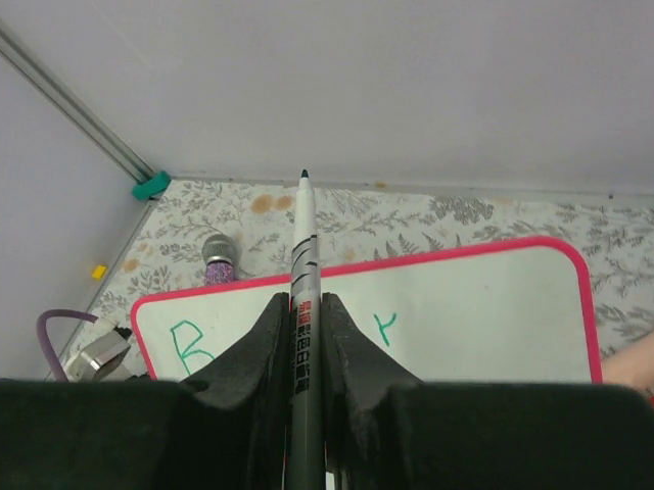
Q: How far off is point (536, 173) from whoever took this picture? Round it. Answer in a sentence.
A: It's roughly 21 inches from the lens.
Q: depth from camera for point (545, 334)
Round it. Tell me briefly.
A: Around 11 inches.
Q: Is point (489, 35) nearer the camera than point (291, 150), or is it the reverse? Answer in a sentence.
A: Point (489, 35) is the nearer one.
